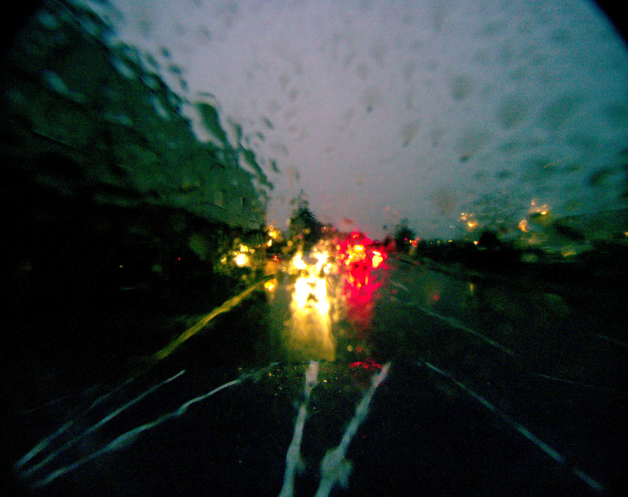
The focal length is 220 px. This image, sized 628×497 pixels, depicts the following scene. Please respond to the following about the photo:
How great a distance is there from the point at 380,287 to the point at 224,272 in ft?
34.3

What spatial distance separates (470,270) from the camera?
14110 mm

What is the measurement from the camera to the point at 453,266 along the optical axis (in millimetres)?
16814

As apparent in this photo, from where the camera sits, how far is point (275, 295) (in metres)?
8.21

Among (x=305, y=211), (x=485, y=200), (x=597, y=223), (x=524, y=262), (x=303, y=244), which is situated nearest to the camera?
(x=597, y=223)

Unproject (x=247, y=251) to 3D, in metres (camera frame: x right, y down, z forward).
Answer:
(-6.17, 0.03, 20.17)

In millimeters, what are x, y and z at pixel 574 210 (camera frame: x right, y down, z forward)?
(8032, -1261, 6842)

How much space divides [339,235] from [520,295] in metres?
68.2

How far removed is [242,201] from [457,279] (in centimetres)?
1627

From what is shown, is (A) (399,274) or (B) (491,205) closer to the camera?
(B) (491,205)

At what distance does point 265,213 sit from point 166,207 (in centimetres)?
1532

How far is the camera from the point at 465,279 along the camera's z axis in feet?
37.4

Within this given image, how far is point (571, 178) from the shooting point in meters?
6.81

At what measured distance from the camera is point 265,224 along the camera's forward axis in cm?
2526

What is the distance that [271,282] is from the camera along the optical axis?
12.0 metres

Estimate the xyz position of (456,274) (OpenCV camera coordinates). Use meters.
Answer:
(8.36, 1.37, 13.07)

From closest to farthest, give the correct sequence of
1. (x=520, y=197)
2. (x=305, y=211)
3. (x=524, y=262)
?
(x=524, y=262), (x=520, y=197), (x=305, y=211)

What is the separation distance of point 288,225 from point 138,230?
1571 inches

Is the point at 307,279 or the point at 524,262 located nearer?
the point at 307,279

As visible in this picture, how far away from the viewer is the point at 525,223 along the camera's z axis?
2209cm

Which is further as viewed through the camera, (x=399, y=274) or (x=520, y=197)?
(x=399, y=274)

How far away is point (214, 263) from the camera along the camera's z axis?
1542 cm

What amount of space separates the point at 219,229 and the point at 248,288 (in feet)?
22.4
